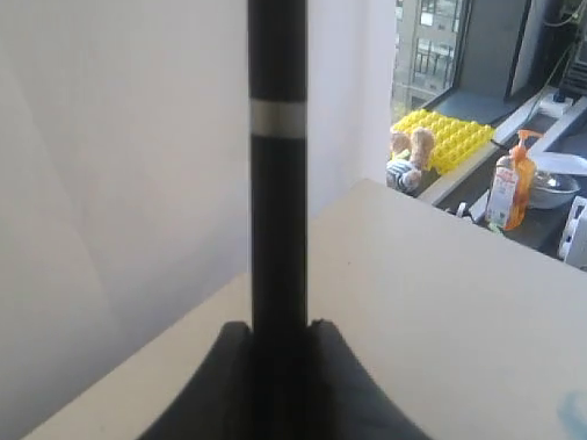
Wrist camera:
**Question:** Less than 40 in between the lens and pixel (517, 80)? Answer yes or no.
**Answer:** No

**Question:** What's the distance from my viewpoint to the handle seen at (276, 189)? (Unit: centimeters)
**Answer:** I'd say 9.4 cm.

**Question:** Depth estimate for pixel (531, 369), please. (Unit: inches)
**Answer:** Maybe 17.9 in.

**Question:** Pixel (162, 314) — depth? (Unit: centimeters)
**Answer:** I'd say 56.9 cm.

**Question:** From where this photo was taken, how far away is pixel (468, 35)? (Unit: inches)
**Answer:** Its depth is about 88.4 in.

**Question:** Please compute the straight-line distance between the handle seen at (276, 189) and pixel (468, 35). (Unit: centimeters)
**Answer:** Close to 236.5 cm.

